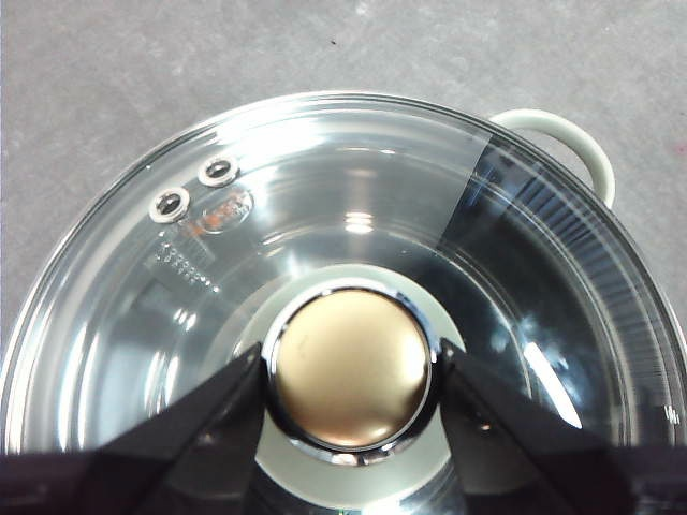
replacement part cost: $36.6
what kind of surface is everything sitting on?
a plain grey surface
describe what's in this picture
A dark gripper is at the gold-topped knob of a clear glass lid on a pot with a pale handle, on a grey surface.
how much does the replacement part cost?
$36.6
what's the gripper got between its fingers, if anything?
the round knob of a glass lid
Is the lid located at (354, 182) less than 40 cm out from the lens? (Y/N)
Y
